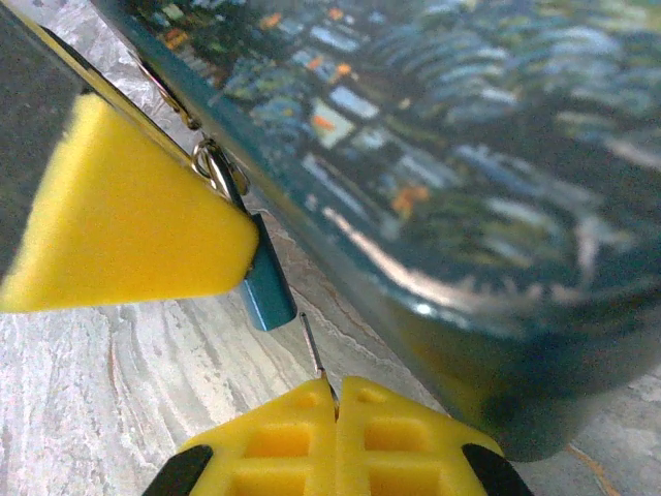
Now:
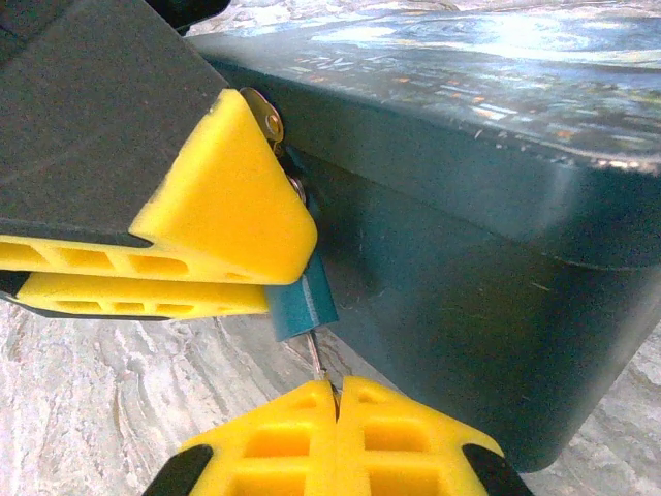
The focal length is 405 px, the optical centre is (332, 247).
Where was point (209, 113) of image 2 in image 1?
moved
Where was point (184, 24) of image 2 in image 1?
out of view
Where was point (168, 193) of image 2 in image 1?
moved
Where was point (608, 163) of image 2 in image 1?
moved
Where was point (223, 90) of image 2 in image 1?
moved
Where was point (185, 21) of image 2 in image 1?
out of view
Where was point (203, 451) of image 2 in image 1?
on the gripper
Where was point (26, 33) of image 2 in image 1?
out of view
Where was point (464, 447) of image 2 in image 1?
on the gripper
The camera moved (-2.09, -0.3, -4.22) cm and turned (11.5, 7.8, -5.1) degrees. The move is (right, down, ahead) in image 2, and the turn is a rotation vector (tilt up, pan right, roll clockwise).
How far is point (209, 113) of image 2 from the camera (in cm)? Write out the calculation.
Same point in image 1: it moved, so can't triangulate
Depth by eye ≈ 6.5 cm
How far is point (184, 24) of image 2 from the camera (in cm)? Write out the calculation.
Same point in image 1: out of view, so can't triangulate
Depth by eye ≈ 11.9 cm
